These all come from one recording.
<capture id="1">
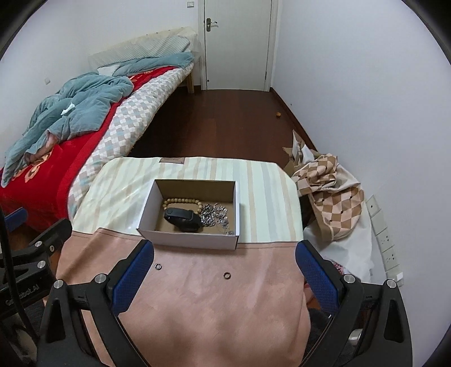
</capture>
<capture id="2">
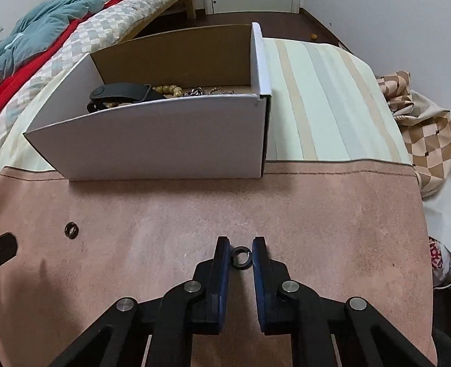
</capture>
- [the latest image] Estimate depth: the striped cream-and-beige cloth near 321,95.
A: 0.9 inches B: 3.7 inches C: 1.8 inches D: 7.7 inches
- D
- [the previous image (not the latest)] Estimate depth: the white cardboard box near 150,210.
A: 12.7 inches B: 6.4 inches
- A
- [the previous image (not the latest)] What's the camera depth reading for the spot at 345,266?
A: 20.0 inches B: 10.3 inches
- A
